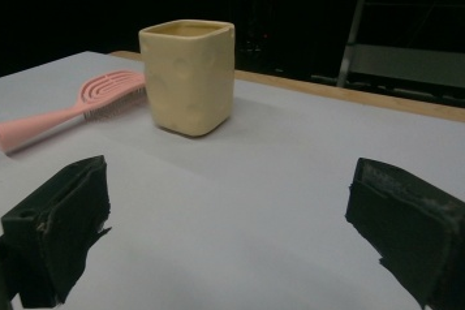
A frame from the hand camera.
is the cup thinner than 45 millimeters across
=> No.
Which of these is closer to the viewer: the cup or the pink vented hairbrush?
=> The cup.
